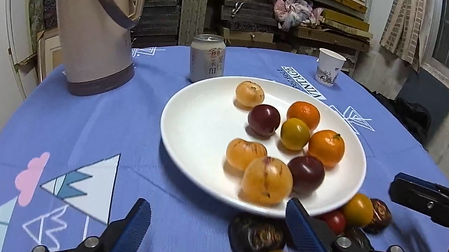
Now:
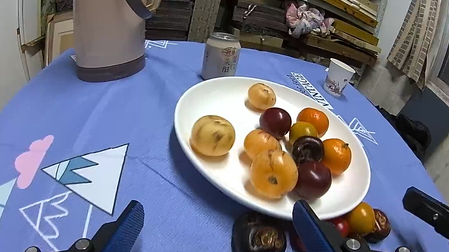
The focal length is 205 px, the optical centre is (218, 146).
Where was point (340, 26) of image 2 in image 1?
[330, 15]
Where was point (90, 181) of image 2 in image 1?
[85, 193]
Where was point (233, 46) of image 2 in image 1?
[217, 47]
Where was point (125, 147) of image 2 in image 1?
[117, 157]
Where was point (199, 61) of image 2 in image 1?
[186, 64]
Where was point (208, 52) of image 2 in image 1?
[193, 55]
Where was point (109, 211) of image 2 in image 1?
[104, 221]
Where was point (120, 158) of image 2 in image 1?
[113, 168]
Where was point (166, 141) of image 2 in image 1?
[156, 149]
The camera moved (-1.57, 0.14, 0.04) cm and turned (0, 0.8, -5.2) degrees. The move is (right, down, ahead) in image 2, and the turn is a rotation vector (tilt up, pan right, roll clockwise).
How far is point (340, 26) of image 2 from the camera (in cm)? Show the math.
In image 1: (330, 15)
Lens distortion: too large to triangulate
Estimated depth ≈ 108.4 cm
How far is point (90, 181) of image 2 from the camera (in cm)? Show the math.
In image 1: (85, 193)
Lens distortion: too large to triangulate
Estimated depth ≈ 17.5 cm
